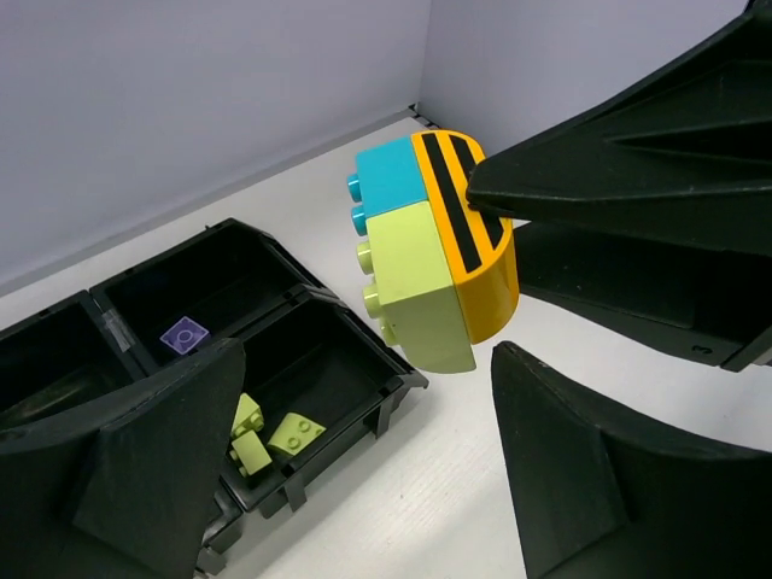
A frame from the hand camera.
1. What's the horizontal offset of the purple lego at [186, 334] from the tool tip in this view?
17.6 cm left
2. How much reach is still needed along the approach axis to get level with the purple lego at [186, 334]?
16.6 cm
